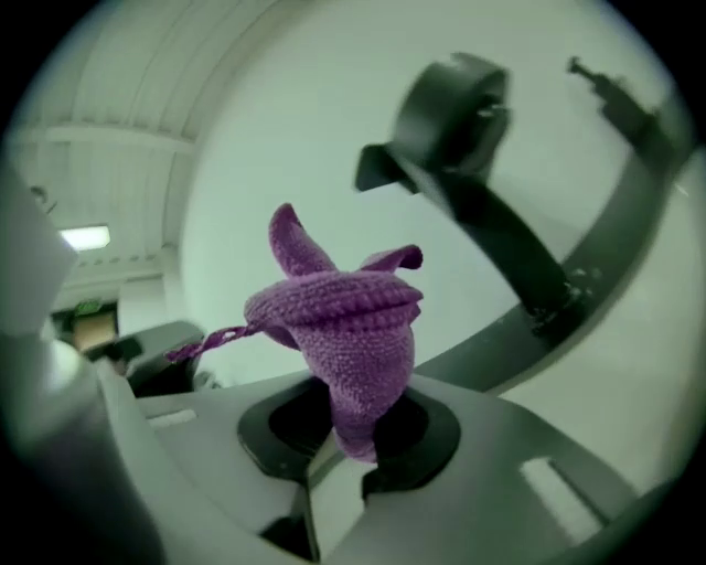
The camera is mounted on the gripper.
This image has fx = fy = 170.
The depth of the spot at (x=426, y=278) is 194 millimeters.
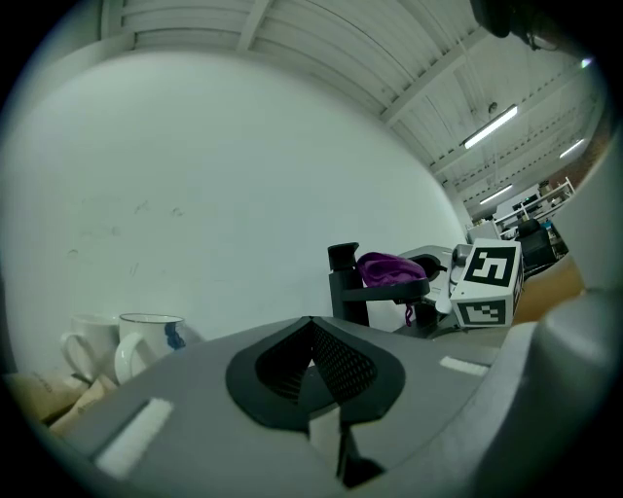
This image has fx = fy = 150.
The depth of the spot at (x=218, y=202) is 229 millimeters.
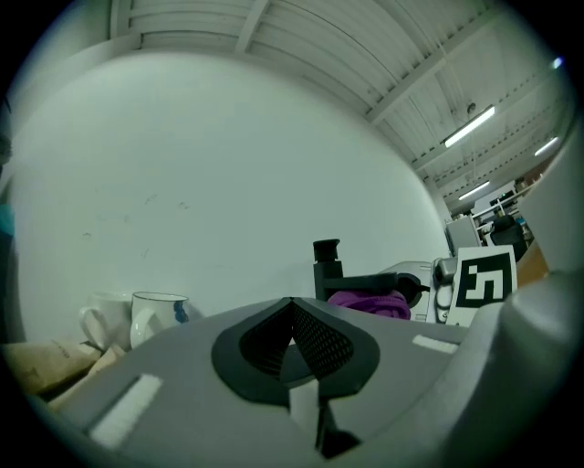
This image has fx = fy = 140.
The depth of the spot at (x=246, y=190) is 286 millimeters.
